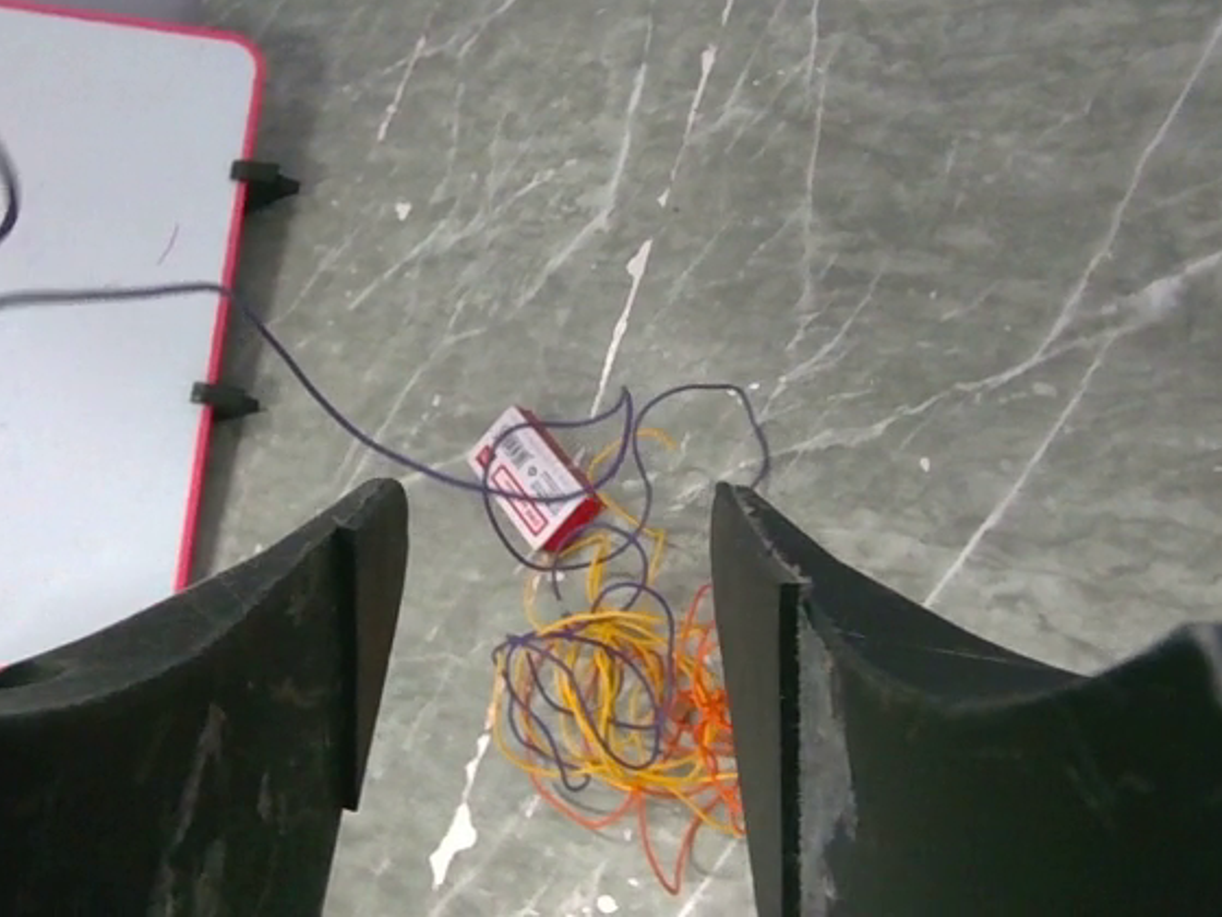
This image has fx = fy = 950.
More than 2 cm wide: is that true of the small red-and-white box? yes
